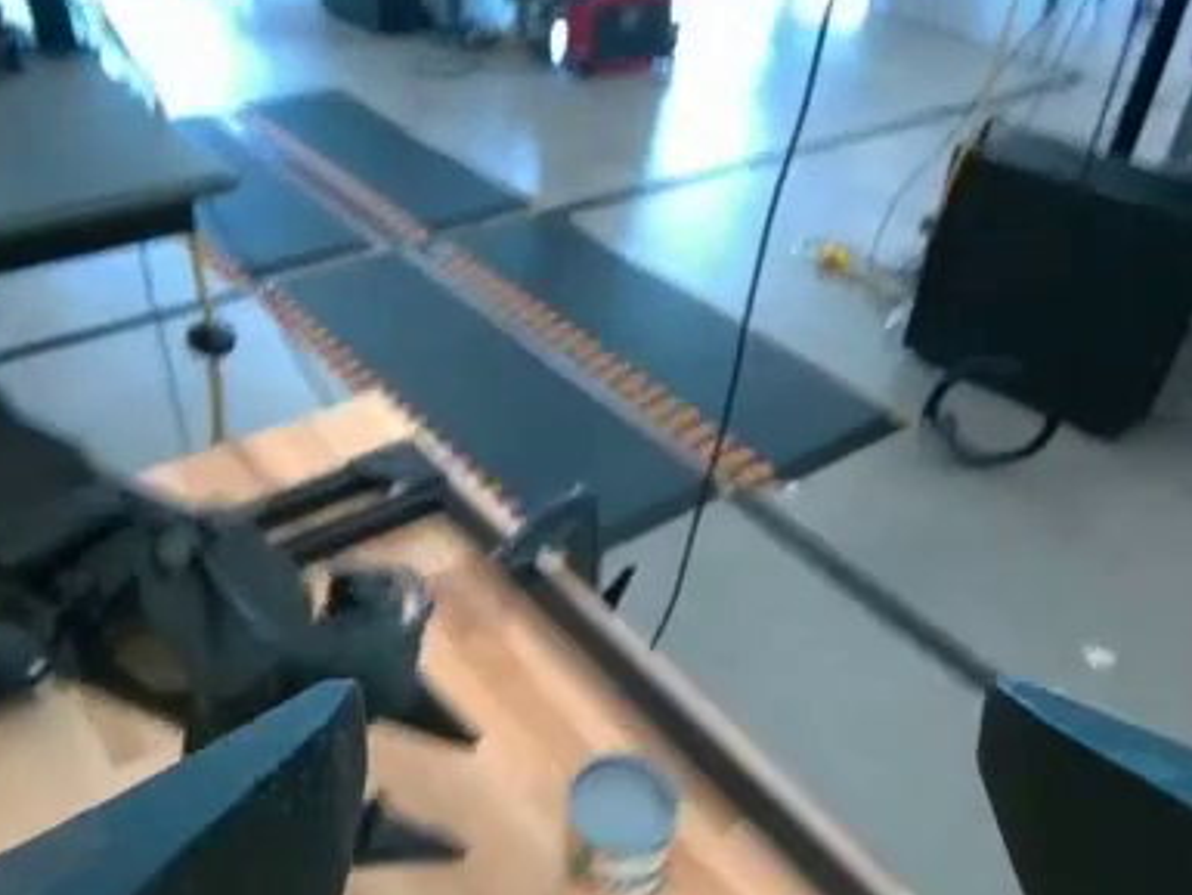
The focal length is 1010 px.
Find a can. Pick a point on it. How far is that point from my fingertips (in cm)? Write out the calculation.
Where the fingertips would meet: pixel (690, 718), depth ~ 10.9 cm
Can: pixel (623, 825), depth ~ 54.3 cm
Ahead = object depth - fingertip depth = 54.3 - 10.9 = 43.4 cm
Right of the fingertips ~ 0.6 cm
Down from the fingertips ~ 13.2 cm
Total distance = sqrt(ahead**2 + right**2 + down**2) = sqrt(43.4**2 + 0.6**2 + 13.2**2) = 45.4 cm
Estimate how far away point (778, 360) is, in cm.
269.6
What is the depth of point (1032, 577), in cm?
208.9
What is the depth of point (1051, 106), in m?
3.84
